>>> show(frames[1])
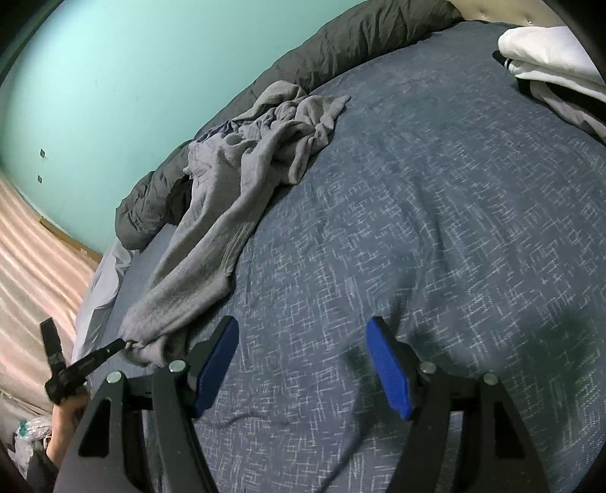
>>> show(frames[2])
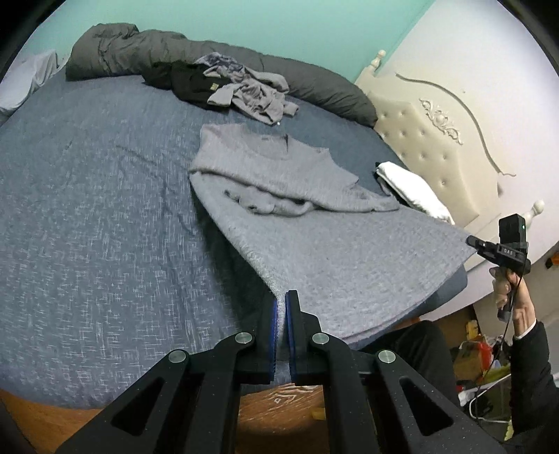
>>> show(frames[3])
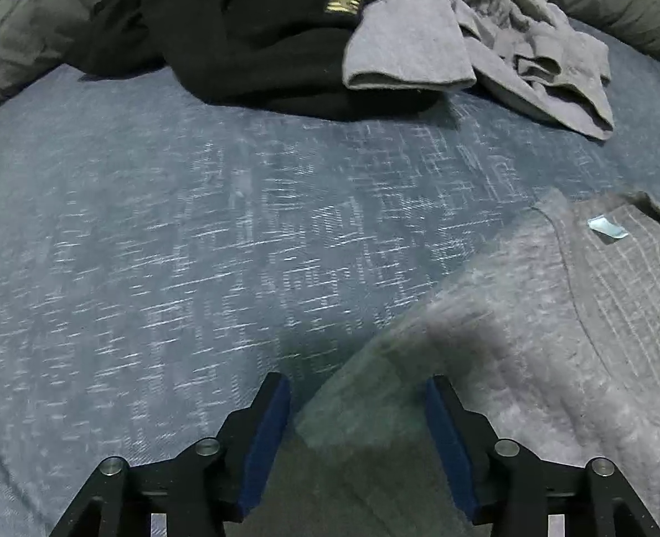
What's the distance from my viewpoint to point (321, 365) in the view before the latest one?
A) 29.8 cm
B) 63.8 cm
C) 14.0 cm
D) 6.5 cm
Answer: D
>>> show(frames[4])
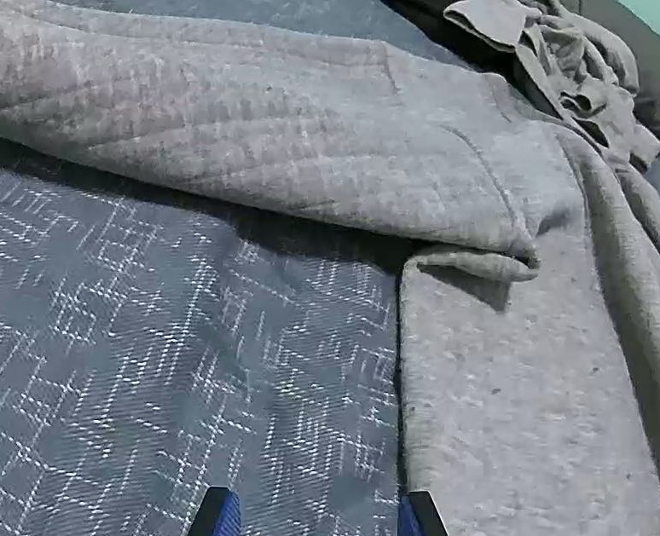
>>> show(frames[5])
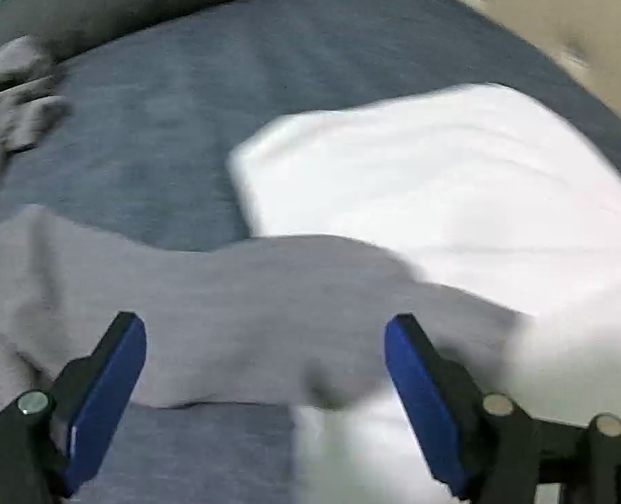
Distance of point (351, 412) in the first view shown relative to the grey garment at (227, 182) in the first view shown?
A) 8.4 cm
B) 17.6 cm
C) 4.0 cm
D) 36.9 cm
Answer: D
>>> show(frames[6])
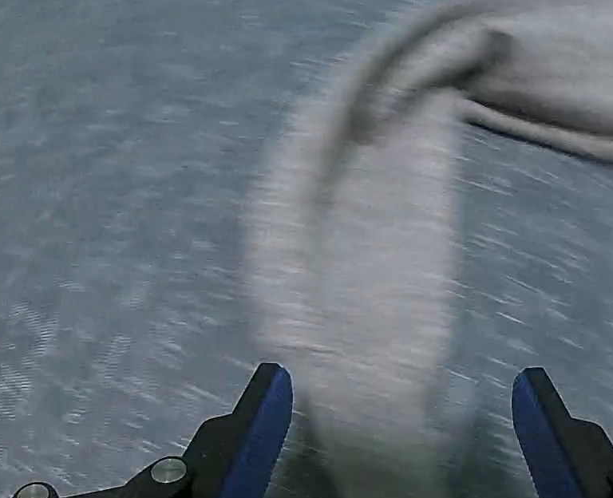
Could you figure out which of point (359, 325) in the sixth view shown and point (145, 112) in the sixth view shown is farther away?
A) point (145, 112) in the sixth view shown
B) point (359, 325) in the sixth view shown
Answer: A
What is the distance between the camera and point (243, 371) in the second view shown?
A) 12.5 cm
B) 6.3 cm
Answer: B
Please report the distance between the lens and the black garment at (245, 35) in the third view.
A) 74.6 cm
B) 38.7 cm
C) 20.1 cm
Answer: C
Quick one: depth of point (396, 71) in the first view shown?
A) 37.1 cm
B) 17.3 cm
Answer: A
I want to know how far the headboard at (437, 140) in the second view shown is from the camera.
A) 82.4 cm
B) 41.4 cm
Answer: A
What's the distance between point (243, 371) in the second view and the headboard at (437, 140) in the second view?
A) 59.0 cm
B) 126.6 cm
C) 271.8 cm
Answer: B
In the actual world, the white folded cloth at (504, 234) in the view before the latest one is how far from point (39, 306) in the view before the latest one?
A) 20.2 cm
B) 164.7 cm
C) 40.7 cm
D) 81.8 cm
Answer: C
